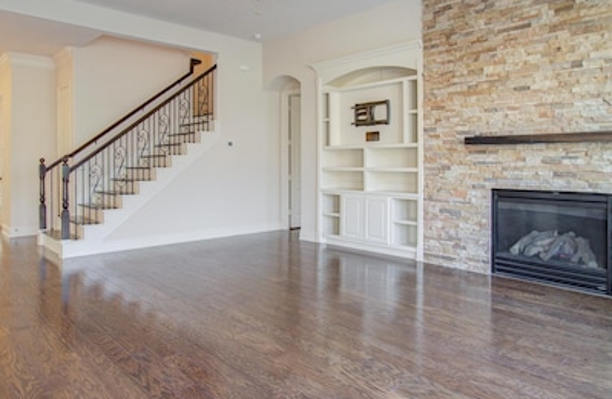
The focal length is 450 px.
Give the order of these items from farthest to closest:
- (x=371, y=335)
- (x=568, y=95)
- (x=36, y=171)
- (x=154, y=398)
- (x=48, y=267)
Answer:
(x=36, y=171) > (x=48, y=267) > (x=568, y=95) > (x=371, y=335) > (x=154, y=398)

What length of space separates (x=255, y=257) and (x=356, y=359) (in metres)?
3.29

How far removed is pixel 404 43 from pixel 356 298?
351 centimetres

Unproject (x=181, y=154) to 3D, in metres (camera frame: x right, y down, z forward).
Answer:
(-2.07, -0.76, 7.31)

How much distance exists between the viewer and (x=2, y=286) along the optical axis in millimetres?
4633

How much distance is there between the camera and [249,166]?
26.6 ft

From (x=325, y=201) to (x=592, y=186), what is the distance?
380 cm

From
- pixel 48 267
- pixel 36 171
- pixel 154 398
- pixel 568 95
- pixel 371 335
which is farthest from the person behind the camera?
pixel 36 171

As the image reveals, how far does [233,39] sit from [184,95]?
1.60 meters

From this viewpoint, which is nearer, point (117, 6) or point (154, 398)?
point (154, 398)

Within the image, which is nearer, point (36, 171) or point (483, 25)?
point (483, 25)

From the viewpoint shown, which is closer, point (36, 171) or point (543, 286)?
point (543, 286)

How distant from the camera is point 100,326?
3567mm

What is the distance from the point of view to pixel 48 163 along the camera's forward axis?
805cm

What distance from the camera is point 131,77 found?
778 centimetres

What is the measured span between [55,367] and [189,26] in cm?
563

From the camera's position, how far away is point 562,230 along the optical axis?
15.8 ft

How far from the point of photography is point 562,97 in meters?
4.64

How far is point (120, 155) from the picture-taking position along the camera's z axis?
25.5 feet

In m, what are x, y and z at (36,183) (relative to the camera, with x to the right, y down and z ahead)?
(-4.89, -0.30, 7.90)

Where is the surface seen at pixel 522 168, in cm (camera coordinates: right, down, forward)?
(238, -36, 500)

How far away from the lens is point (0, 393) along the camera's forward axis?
8.30 ft

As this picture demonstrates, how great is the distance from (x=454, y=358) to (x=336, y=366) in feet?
2.64
